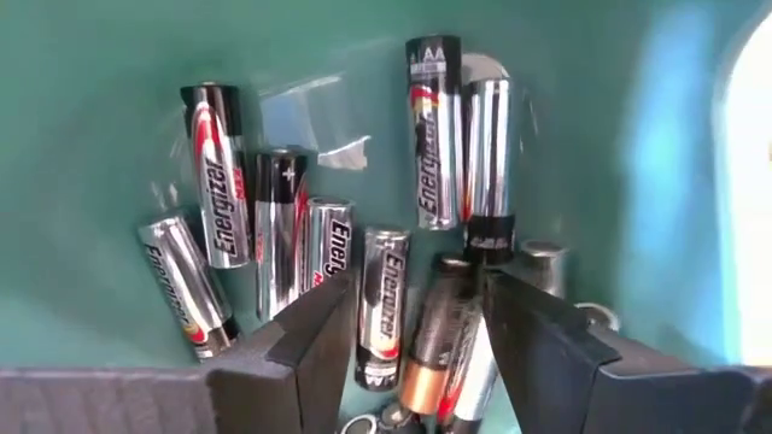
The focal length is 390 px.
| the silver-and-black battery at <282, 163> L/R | Left. |
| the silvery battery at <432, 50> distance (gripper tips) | 6.2 cm. |
